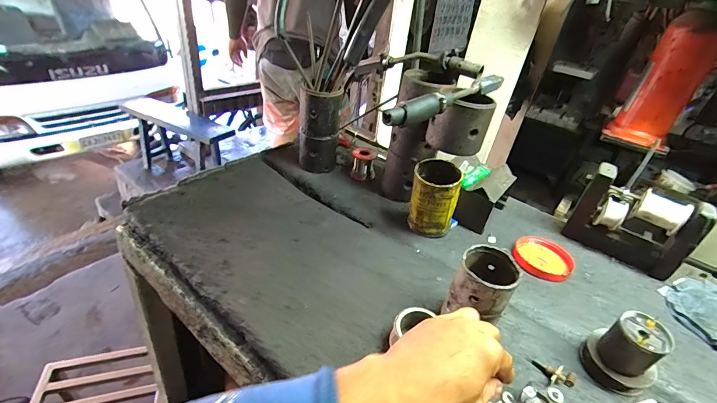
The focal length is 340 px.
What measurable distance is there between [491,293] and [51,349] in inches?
60.04

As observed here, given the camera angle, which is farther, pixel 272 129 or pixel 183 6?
pixel 183 6

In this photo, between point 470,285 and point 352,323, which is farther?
point 352,323

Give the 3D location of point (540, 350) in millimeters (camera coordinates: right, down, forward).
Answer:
(234, 193, 443)

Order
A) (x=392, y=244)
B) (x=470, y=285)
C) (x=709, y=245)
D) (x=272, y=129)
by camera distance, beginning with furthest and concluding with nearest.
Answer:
1. (x=272, y=129)
2. (x=709, y=245)
3. (x=392, y=244)
4. (x=470, y=285)

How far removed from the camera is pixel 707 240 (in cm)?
93.7

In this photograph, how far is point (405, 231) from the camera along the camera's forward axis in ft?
2.003

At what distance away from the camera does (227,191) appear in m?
0.645

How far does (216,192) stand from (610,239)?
712mm

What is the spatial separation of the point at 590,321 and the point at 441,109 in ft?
1.202

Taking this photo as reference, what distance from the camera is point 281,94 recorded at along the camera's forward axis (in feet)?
5.407

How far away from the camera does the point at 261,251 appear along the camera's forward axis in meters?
0.543

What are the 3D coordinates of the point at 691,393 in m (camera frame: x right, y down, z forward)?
(0.399, 0.231, 0.412)

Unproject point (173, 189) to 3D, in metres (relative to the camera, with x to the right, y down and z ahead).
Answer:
(-0.331, -0.022, 0.617)

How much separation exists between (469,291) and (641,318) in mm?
205

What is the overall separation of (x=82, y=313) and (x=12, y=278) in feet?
2.563

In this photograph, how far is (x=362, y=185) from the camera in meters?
0.712

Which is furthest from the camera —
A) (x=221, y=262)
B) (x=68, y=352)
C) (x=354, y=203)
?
(x=68, y=352)

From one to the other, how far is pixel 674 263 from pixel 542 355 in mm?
313

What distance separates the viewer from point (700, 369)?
444 mm

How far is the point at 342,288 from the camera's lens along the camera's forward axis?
49.7 centimetres

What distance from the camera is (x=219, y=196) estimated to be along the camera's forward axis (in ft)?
2.090
